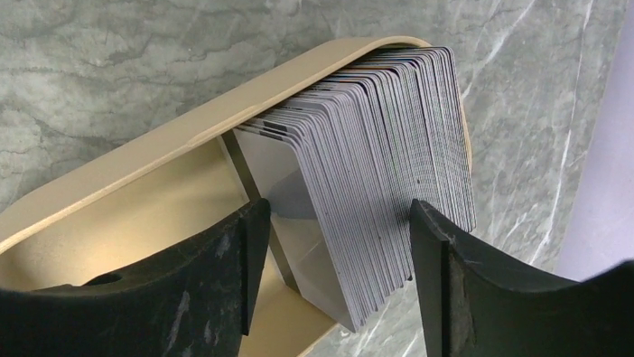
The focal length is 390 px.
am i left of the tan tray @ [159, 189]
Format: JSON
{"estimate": false}

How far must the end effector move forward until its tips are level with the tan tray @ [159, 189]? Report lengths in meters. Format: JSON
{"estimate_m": 0.006}

